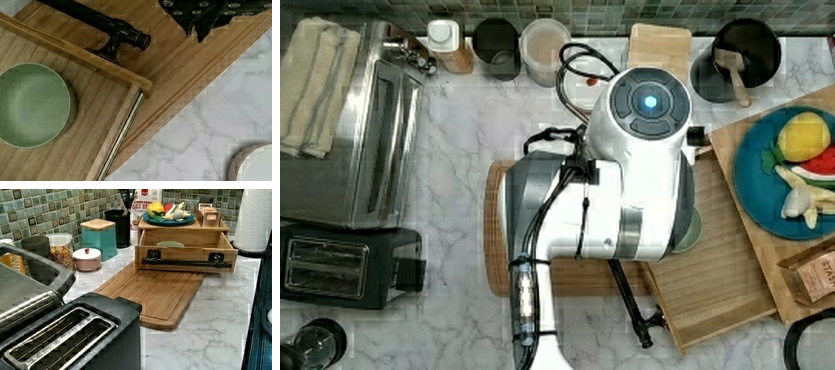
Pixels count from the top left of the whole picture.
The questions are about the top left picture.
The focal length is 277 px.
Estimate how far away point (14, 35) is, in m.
0.441
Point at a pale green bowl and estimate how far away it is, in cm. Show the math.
Pixel: (29, 104)
Edges: (6, 70), (52, 139)
Size in pixels = √((52 - 6)² + (139 - 70)²) = 83 px
Actual size ≈ 11.7 cm
Depth = focal length · actual size / size in pixels = 277 · 11.7 / 83 = 39.0 cm
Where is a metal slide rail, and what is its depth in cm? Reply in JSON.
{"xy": [121, 141], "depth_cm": 37.2}
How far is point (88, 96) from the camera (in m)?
0.425
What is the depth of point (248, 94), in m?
0.444
